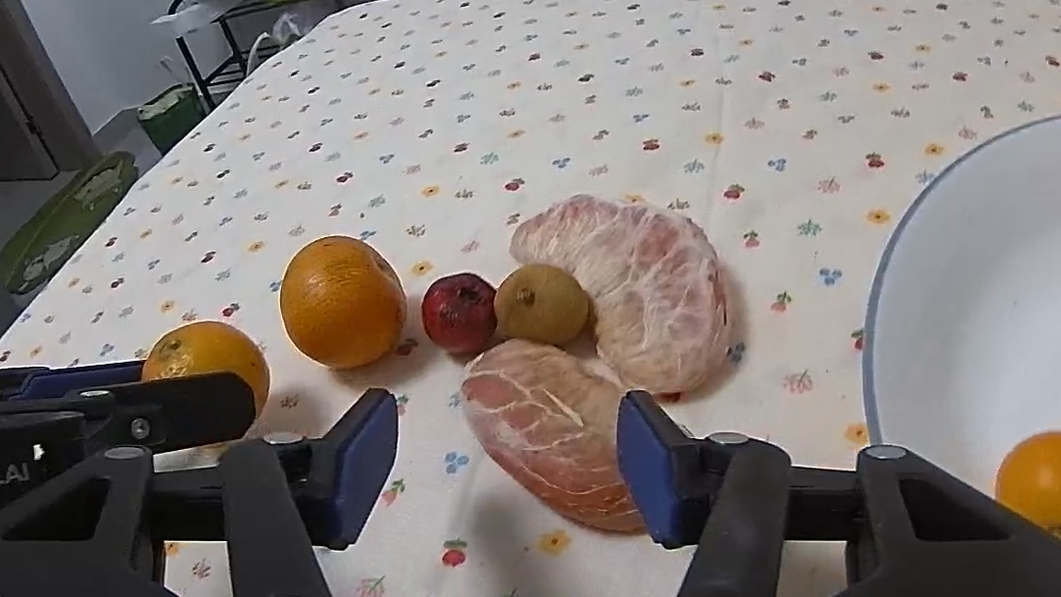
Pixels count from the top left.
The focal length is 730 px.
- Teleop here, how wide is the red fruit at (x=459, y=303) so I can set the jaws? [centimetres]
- Approx. 2 cm
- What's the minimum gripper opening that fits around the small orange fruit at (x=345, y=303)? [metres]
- Approx. 0.04 m
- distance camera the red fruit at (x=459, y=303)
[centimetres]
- Approx. 22 cm
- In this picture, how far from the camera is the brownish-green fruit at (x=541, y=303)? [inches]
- Approx. 8 in
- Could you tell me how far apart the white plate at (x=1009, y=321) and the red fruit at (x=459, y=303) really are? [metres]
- Approx. 0.16 m
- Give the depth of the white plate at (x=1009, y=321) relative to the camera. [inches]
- Approx. 6 in
